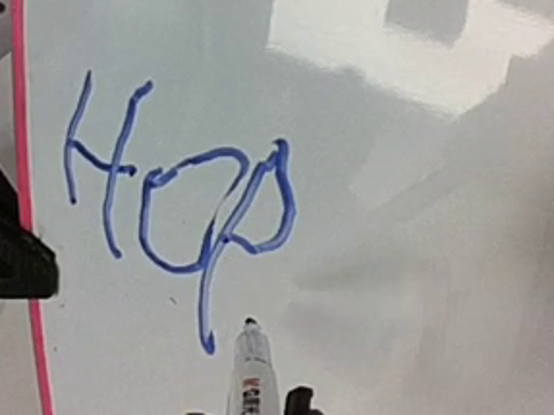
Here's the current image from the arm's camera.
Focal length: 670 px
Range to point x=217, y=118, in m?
0.182m.
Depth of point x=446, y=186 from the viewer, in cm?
Estimated at 16.0cm.
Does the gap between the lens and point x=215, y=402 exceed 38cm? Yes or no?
No
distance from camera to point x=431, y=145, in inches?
6.2in or so.
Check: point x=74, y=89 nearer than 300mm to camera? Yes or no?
Yes
